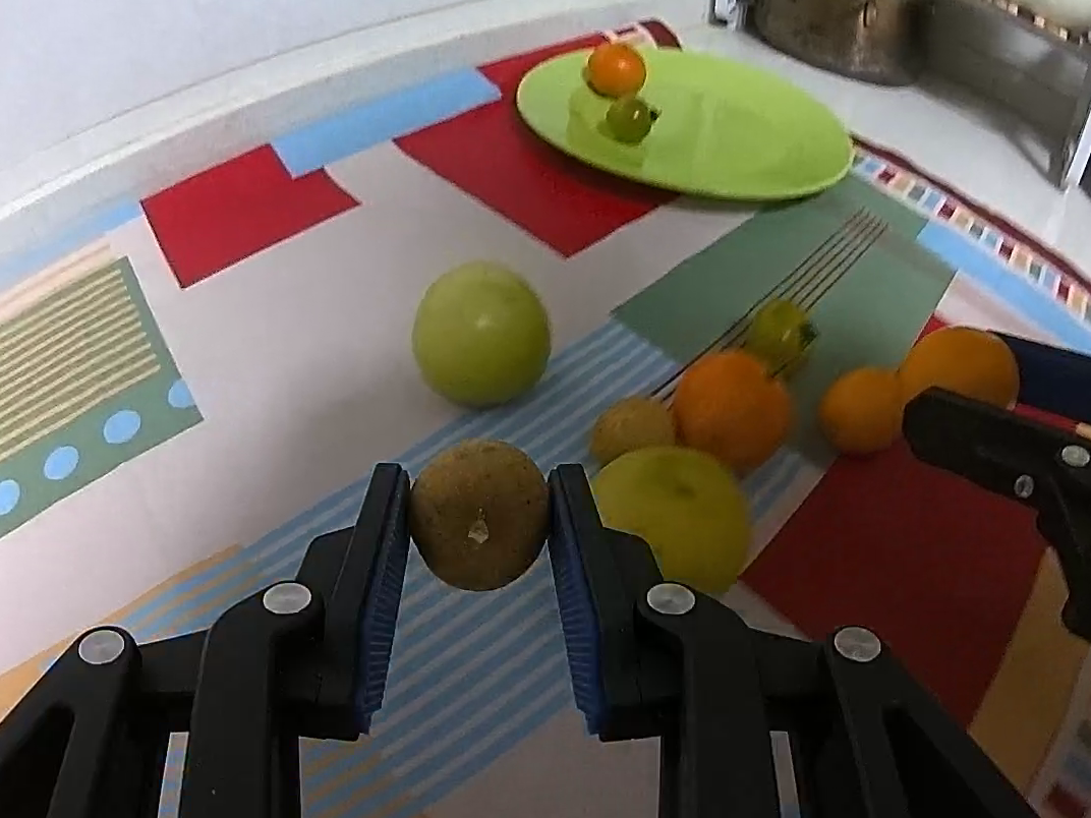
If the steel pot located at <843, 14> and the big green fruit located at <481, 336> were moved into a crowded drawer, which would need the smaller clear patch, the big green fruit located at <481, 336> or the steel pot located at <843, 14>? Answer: the big green fruit
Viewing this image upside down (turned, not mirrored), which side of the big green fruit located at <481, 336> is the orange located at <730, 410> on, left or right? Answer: left
